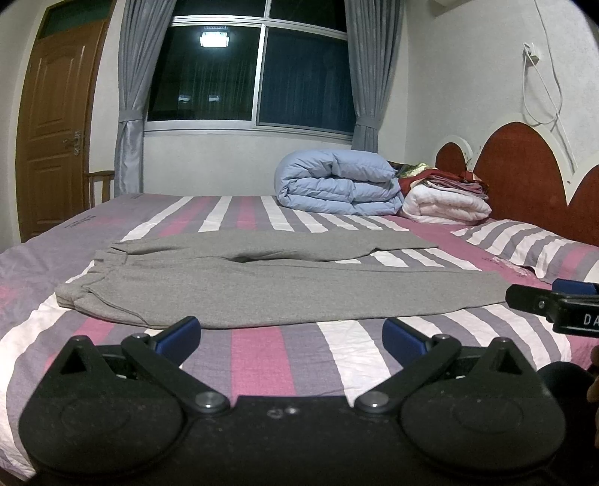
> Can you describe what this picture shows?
A pair of grey pants lies spread out on a bed with striped sheets, with folded bedding near the headboard, a curtained window and a wooden door behind, and black gripper parts in the foreground.
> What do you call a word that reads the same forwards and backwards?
A word that reads the same in both directions is called a palindrome.
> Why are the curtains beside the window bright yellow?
The curtains beside the window are actually grey, not bright yellow.
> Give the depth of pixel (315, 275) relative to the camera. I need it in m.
0.491 metres
